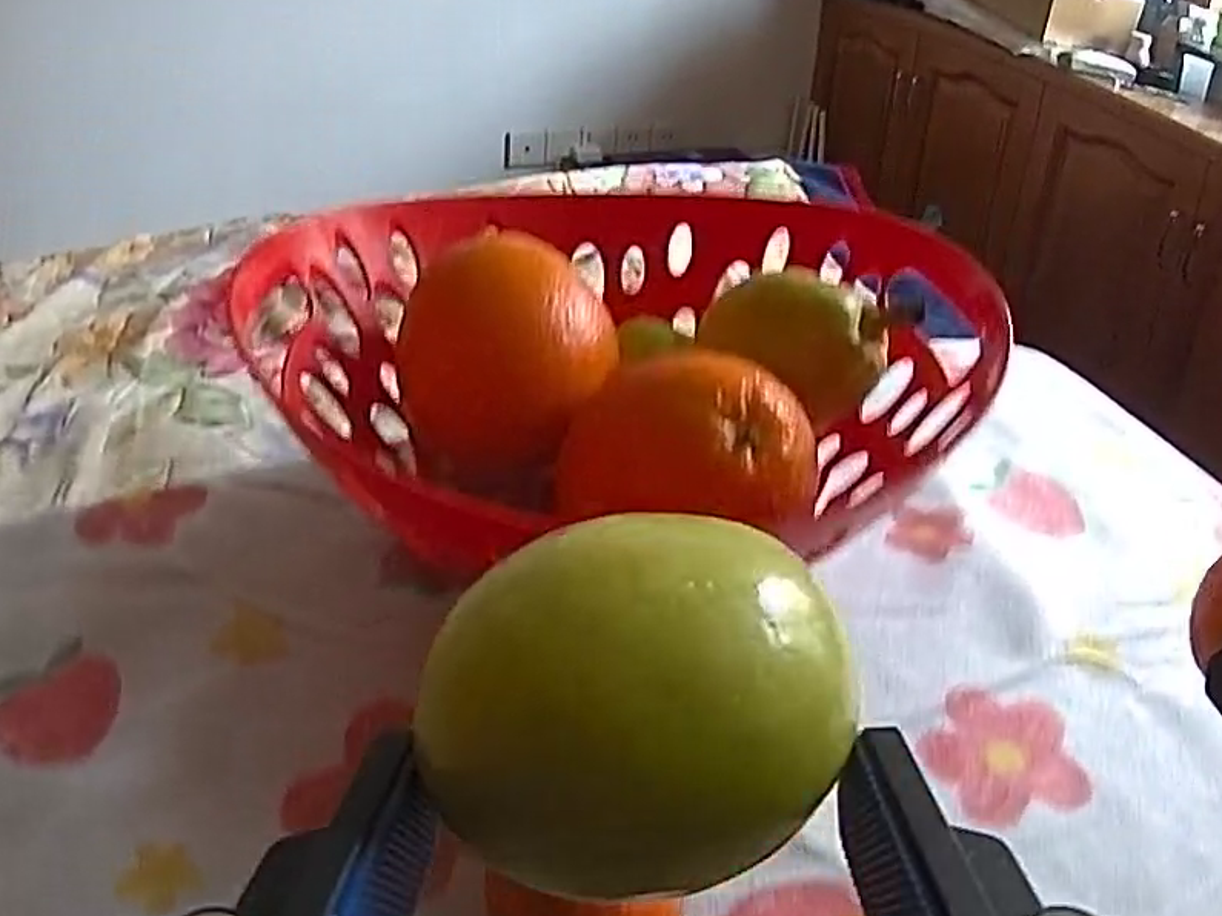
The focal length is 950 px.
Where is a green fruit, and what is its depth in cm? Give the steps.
Position in the image: (792, 338)
Opposite edges: (740, 283), (877, 380)
Span in pixels = √((877 − 740)² + (380 − 283)²) = 168 px
Physical span ≈ 5.6 cm
Depth = focal length × physical span ÷ span in pixels = 950 × 5.6 ÷ 168 = 31.7 cm
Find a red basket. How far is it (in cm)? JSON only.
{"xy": [351, 397], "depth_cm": 31.5}
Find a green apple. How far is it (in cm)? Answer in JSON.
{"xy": [635, 703], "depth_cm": 9.7}
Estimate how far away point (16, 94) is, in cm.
146.5
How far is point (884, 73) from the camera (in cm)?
187.2
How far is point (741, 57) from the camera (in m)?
2.038
